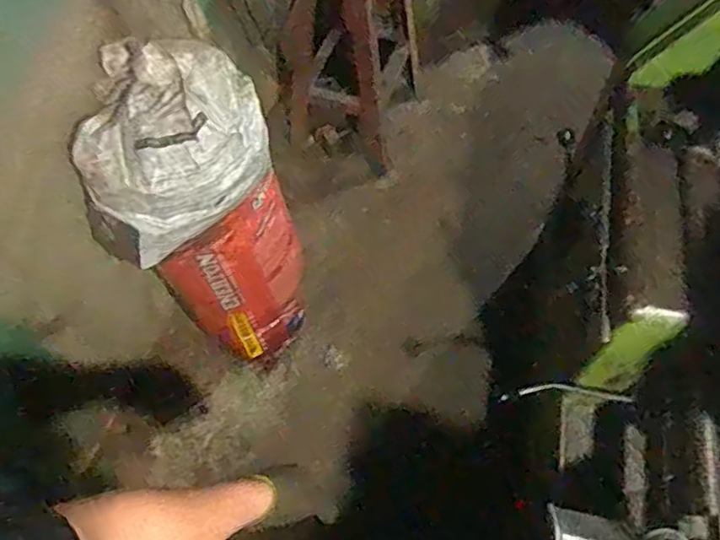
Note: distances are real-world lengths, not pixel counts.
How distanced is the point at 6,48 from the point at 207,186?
0.39 metres

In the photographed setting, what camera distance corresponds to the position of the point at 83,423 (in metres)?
1.60

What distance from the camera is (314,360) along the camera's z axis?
66.53 inches

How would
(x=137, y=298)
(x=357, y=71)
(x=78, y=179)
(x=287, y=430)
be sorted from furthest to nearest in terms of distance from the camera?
1. (x=357, y=71)
2. (x=287, y=430)
3. (x=137, y=298)
4. (x=78, y=179)

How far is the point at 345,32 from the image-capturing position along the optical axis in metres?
1.91

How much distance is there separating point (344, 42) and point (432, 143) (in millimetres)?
425

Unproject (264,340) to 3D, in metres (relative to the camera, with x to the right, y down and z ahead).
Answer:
(-0.255, 0.188, 1.654)

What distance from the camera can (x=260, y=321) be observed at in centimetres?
160.4

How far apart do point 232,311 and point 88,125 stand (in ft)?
1.85

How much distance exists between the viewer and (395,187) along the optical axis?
2.07m

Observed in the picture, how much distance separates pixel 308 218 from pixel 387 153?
0.34 meters

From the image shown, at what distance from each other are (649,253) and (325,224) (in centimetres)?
123.2

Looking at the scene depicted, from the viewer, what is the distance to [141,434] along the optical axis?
1637 millimetres

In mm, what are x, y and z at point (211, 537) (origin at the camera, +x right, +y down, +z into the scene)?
(-142, 256, 593)

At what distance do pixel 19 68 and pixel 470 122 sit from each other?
1356 mm

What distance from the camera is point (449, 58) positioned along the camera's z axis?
214.7 centimetres

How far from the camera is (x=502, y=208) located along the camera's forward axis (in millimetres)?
1966

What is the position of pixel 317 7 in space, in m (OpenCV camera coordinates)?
(-0.124, -0.764, 1.802)

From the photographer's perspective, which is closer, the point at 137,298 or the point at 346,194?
the point at 137,298

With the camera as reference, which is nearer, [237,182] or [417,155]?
[237,182]

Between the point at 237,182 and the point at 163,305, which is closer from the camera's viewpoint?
the point at 237,182

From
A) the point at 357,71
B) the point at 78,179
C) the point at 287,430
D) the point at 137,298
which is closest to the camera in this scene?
the point at 78,179

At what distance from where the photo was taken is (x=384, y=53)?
1.99 metres
